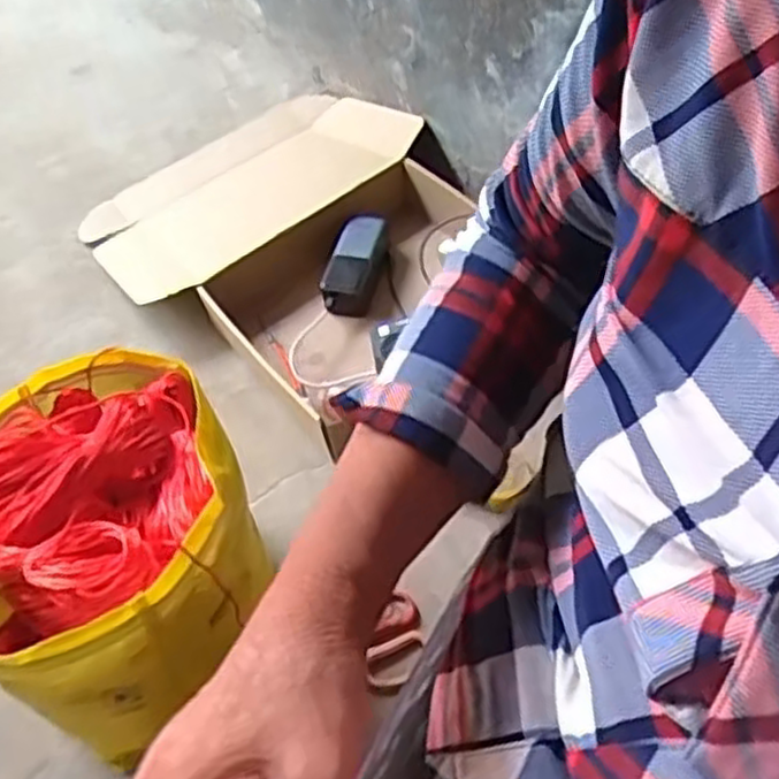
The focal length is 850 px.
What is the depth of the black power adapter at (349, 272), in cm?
104.3
